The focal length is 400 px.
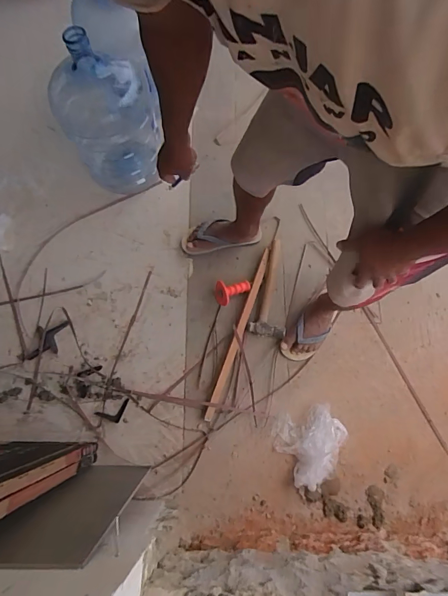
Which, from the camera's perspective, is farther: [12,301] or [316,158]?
[12,301]

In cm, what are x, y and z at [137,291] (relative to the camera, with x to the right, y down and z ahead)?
(-27.8, -2.0, 129.9)

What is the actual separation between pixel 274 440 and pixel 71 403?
607 mm

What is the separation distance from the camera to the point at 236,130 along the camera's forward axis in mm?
1491

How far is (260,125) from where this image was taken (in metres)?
0.773

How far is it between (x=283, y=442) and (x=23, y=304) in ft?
3.000

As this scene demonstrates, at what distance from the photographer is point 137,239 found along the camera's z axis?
1350 millimetres

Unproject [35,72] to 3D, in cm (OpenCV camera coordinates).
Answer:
(-95.1, -114.1, 203.7)

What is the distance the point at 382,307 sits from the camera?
4.348ft

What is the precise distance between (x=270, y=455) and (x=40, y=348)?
2.512 feet

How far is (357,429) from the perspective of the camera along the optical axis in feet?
3.989

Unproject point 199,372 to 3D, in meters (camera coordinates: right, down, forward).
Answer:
(-0.074, 0.223, 1.210)

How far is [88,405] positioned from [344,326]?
2.698ft

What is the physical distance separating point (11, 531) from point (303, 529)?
2.384 ft

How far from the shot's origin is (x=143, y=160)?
137.9 cm

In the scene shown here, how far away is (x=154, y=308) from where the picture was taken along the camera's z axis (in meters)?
1.271

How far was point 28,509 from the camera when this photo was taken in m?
0.857

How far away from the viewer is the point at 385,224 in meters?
0.637

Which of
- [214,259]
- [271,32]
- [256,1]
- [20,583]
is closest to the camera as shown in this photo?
[256,1]

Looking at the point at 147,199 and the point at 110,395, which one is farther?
the point at 147,199

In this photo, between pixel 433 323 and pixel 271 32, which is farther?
pixel 433 323

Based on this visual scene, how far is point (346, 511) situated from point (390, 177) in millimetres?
949

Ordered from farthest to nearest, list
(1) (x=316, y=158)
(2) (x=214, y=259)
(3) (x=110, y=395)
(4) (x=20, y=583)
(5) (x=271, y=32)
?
(2) (x=214, y=259), (3) (x=110, y=395), (1) (x=316, y=158), (4) (x=20, y=583), (5) (x=271, y=32)
